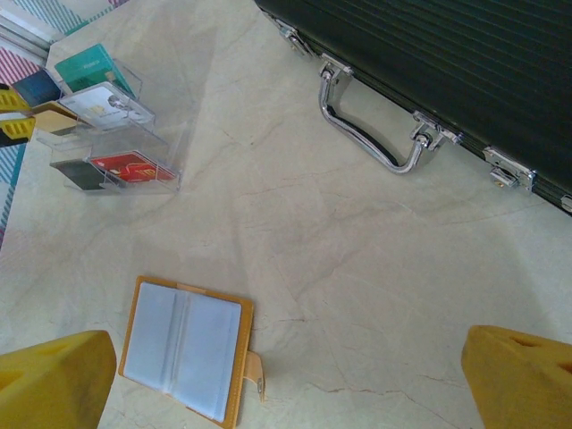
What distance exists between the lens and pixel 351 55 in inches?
9.05

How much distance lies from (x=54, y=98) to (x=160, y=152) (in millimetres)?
122

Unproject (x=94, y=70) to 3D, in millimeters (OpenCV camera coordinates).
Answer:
(-179, -139, 331)

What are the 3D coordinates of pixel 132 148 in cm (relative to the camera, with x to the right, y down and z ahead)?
(-16.1, -7.2, 37.7)

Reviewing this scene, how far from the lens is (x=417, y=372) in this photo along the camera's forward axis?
22.1cm

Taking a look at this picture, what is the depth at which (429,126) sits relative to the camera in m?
0.215

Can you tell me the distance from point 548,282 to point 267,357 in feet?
0.650

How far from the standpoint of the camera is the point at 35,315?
1.658 ft

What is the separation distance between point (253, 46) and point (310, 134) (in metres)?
0.135

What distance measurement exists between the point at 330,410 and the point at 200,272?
16.9 centimetres

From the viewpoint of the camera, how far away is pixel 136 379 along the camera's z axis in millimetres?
350

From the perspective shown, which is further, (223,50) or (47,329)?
(47,329)

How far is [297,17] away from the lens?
257 mm

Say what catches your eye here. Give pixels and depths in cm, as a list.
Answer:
- organiser (111, 134): 38.6 cm
- metal handle (370, 134): 27.0 cm

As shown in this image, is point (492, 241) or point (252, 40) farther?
point (252, 40)

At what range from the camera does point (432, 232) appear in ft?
0.763

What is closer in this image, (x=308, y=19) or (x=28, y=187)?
(x=308, y=19)

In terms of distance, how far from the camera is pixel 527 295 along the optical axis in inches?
7.79
